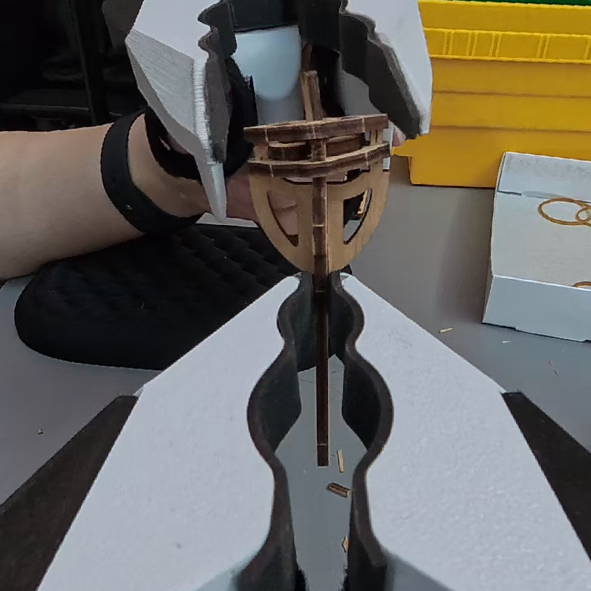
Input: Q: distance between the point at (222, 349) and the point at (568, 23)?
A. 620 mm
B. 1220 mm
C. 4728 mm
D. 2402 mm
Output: A
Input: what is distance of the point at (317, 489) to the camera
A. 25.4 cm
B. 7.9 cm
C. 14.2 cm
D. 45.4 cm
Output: A
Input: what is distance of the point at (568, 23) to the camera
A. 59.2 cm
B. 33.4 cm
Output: A
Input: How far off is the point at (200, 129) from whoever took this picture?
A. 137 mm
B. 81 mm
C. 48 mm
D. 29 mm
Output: A
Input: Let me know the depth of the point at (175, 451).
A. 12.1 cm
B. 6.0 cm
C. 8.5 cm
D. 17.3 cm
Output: C
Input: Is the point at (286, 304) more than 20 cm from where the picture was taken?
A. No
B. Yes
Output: A
